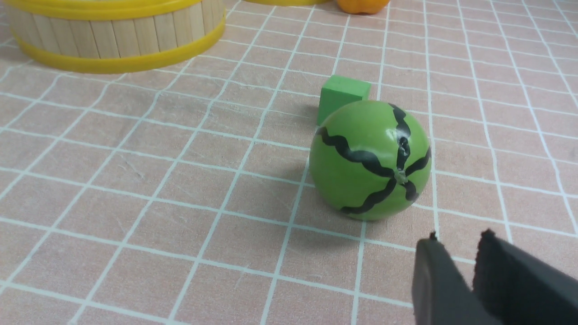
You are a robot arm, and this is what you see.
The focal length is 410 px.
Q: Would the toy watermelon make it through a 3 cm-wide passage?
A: No
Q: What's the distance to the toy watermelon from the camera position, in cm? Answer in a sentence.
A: The camera depth at the toy watermelon is 23.1 cm.
